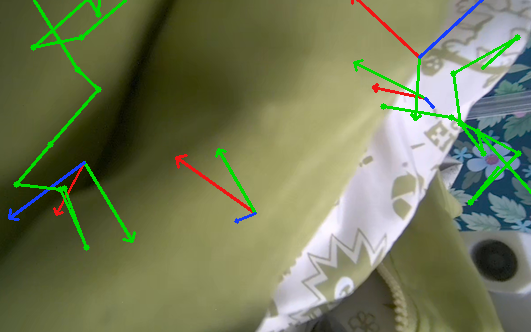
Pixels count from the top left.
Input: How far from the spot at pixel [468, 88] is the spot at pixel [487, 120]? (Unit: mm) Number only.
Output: 820
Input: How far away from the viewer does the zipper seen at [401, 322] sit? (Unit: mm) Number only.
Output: 129
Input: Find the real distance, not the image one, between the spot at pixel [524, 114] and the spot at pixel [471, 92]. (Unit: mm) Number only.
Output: 823
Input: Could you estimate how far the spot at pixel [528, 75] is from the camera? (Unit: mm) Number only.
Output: 719
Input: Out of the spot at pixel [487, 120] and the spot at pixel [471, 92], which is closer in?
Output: spot at pixel [471, 92]
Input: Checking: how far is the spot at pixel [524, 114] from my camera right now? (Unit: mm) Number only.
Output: 781
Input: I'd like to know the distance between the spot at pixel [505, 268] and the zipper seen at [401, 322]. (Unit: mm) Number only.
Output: 90
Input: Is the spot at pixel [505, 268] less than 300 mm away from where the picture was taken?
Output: yes
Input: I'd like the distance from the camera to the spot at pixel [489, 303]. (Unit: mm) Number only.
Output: 150
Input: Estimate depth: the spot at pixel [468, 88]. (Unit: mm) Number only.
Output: 135
